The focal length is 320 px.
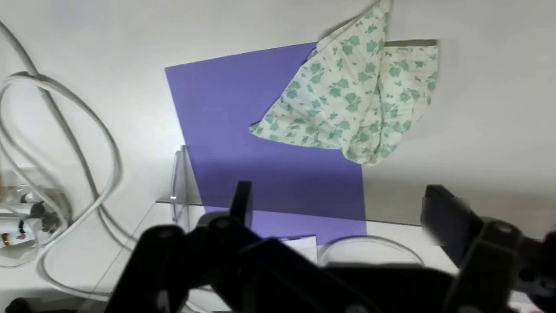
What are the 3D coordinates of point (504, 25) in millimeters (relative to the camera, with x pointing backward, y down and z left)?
(-408, -170, -288)

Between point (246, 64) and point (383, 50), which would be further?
point (246, 64)

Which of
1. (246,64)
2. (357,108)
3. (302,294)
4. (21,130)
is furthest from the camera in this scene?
(21,130)

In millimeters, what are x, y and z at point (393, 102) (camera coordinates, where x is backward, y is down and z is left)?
(-419, -73, -150)

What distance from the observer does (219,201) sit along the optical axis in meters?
0.518

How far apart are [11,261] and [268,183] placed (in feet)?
1.463

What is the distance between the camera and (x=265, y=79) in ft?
1.453

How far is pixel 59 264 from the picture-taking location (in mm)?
578

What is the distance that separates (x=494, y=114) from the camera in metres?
0.454

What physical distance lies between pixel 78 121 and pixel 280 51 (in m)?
0.317

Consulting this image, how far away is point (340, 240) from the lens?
538 millimetres

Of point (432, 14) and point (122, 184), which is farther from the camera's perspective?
point (122, 184)

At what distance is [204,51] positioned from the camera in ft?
1.417

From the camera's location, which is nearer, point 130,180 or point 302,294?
point 302,294

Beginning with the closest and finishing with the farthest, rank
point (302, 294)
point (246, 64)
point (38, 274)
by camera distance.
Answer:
point (302, 294) → point (246, 64) → point (38, 274)

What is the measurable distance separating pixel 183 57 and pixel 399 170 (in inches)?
14.02

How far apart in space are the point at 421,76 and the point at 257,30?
0.719 feet

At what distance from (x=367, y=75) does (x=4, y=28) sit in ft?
1.595

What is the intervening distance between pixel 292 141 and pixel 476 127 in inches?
10.53

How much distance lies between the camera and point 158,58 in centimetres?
43.8

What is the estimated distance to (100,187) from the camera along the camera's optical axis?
51.7 cm

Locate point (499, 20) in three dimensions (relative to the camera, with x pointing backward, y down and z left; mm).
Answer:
(-406, -175, -280)

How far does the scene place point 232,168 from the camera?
495 mm
